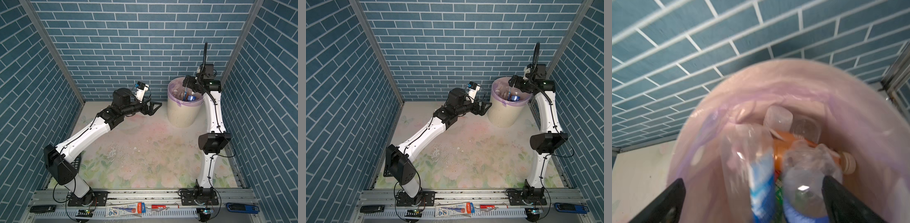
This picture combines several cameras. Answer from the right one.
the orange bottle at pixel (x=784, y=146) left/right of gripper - Right.
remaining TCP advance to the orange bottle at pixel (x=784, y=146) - 11.5 centimetres.
